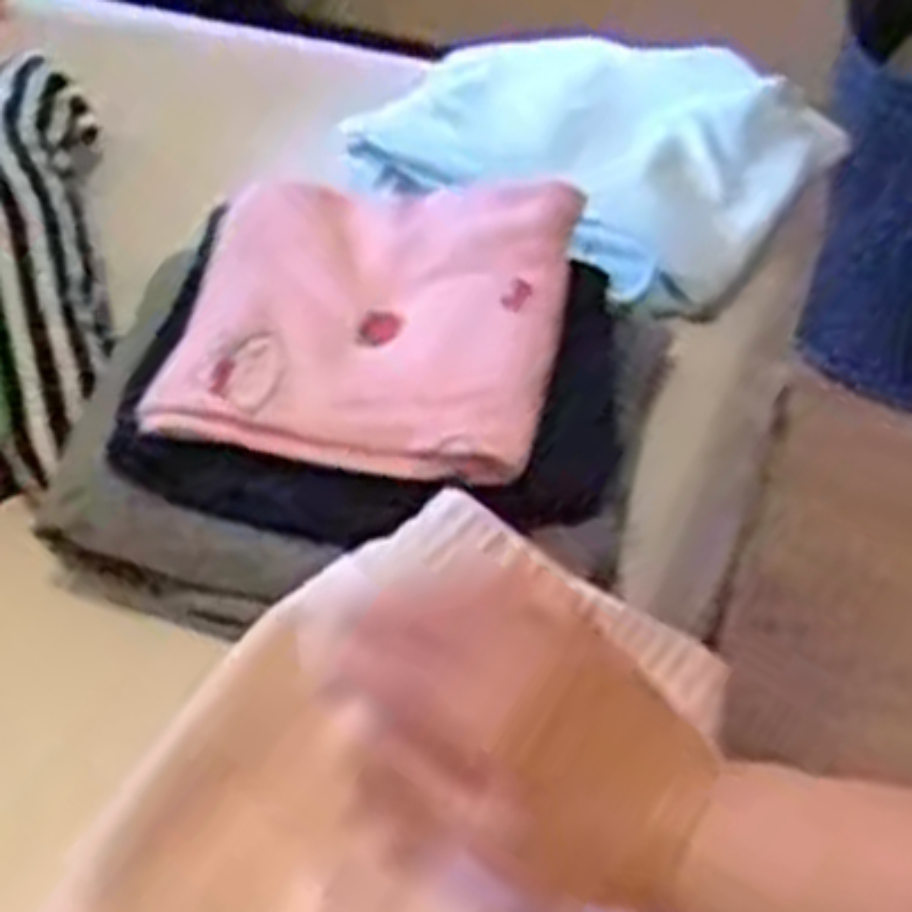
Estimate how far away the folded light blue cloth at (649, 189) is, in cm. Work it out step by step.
Edge pixels: (353, 116), (729, 298)
Real span ≈ 22.4 cm
Span in the image = √((729 − 353)² + (298 − 116)²) = 418 px
Focal length ≈ 1720 px
Distance from the camera = focal length × real span / span in the image = 1720 × 22.4 / 418 = 92.2 cm
